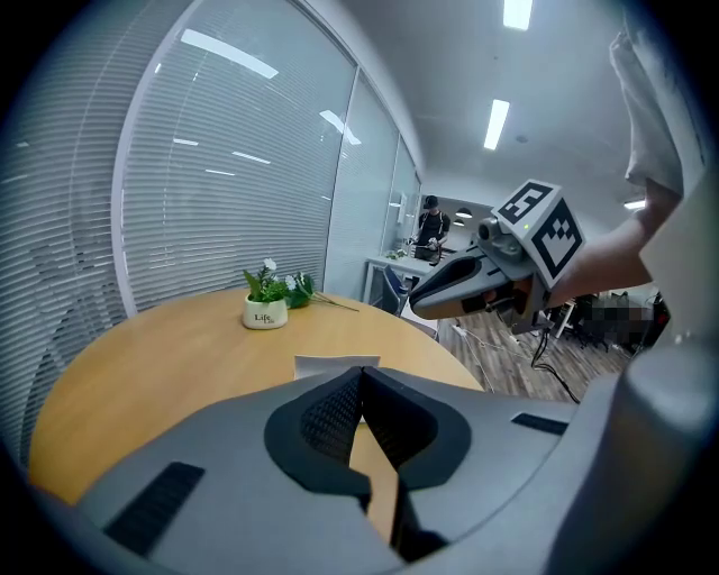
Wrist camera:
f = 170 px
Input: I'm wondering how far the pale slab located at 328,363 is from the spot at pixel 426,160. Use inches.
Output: 177 in
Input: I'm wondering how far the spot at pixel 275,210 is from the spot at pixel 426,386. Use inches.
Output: 38 in
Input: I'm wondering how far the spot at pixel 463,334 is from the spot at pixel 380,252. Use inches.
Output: 62 in
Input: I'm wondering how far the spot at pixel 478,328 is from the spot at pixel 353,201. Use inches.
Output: 96 in
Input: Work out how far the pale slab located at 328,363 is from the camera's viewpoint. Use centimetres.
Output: 31 cm
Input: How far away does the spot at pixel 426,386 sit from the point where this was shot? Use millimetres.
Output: 77 mm
